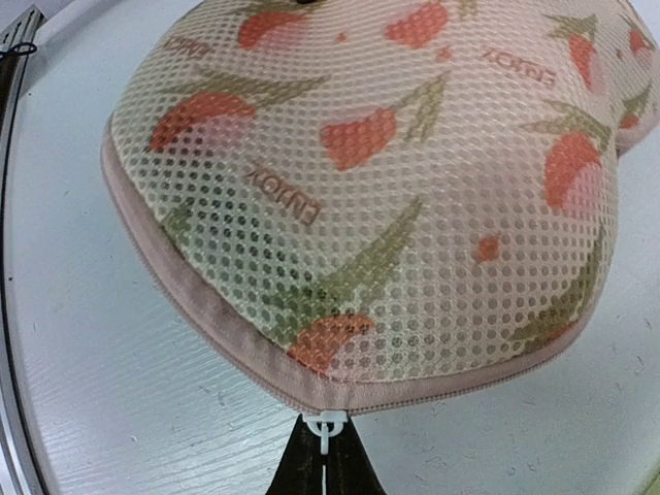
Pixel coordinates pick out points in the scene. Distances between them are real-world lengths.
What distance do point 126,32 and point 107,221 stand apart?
0.673 feet

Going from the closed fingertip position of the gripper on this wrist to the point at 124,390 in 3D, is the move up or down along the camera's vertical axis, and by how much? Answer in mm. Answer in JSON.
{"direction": "down", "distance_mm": 20}

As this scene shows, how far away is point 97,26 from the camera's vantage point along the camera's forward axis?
0.899 ft

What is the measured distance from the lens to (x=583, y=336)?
0.12 metres

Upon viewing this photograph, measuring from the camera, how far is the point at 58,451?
0.14m

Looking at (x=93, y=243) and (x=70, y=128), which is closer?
(x=93, y=243)

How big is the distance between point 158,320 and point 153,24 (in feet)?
0.85

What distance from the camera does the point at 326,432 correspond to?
0.08 metres

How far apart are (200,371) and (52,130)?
24.5cm

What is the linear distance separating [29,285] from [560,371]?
30.6 cm

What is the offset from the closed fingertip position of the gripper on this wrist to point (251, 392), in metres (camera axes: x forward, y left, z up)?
(0.047, 0.031, -0.010)

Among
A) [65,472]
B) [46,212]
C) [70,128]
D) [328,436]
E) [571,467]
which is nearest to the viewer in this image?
[328,436]

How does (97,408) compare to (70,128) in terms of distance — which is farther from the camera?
(70,128)

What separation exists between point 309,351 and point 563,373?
118 mm

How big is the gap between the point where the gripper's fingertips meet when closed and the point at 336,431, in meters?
0.02

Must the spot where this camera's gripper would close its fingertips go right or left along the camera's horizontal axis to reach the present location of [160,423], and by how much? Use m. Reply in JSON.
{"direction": "left", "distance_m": 0.078}

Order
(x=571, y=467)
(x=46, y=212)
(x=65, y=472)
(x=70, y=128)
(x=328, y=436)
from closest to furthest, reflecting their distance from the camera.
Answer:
(x=328, y=436) < (x=571, y=467) < (x=65, y=472) < (x=46, y=212) < (x=70, y=128)

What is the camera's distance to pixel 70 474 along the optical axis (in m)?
0.14

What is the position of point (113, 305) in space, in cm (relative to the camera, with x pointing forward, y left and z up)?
(16.5, 11.1, -3.0)

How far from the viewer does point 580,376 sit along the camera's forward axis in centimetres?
11.9

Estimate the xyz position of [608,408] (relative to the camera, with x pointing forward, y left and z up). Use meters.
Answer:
(0.111, -0.127, -0.071)

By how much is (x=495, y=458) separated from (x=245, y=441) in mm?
105

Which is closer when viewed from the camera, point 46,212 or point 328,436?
point 328,436

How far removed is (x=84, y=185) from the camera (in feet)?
0.64

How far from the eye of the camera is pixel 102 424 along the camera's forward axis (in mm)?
146

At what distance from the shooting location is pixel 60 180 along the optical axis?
203mm

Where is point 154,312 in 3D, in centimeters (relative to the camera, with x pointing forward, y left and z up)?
(16.0, 8.3, -3.2)
